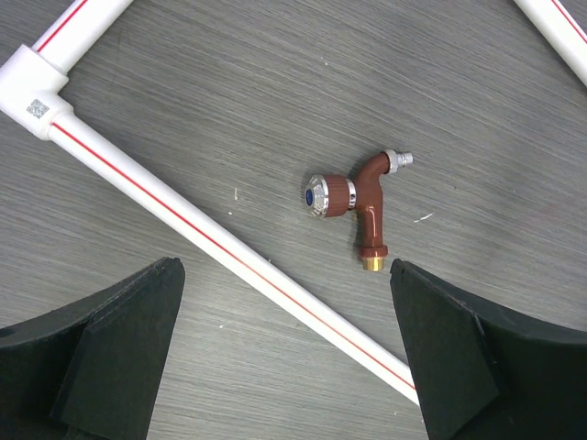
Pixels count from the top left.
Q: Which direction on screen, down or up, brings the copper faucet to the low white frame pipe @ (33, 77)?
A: Up.
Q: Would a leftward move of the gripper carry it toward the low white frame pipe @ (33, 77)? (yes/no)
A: Yes.
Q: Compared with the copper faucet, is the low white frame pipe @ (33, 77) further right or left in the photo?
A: Left.
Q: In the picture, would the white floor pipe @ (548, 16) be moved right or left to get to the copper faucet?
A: Left.
